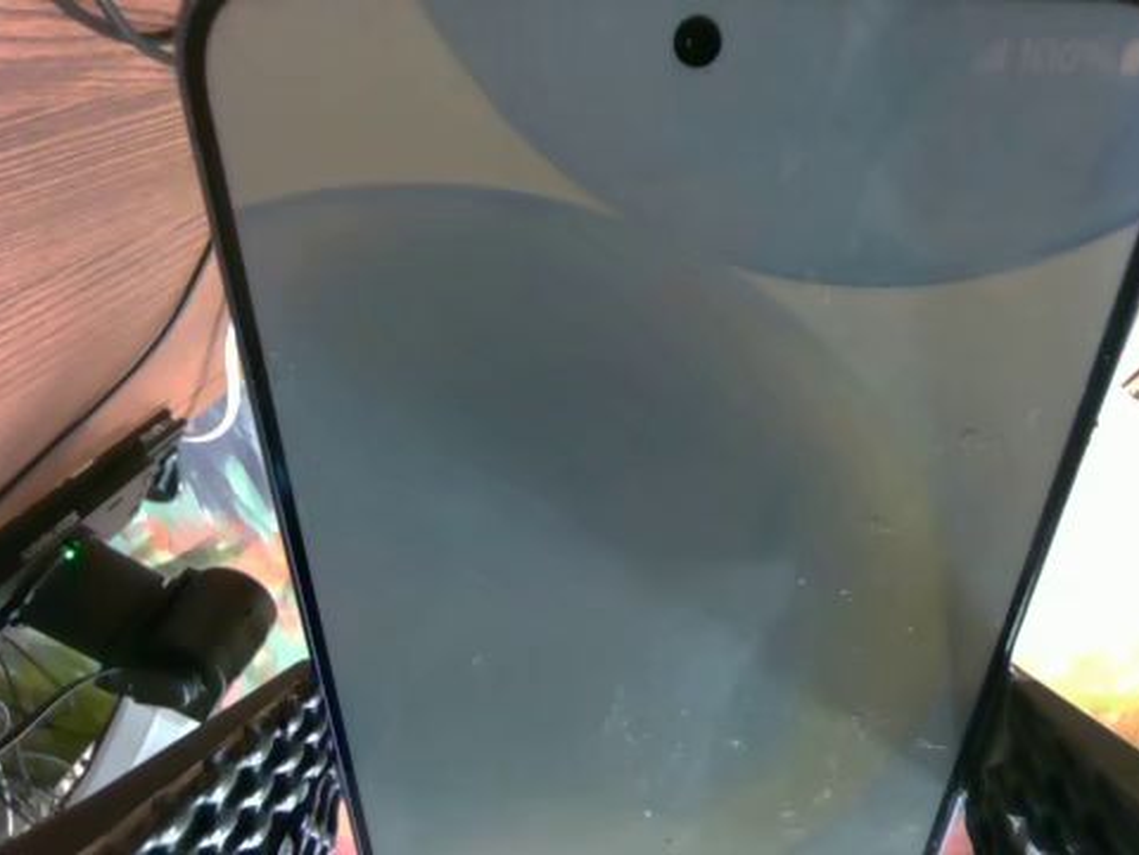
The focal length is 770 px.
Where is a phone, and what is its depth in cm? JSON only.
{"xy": [689, 262], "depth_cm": 6.3}
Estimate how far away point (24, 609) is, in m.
0.450
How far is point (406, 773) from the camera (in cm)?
9.1
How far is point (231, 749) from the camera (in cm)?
6.4
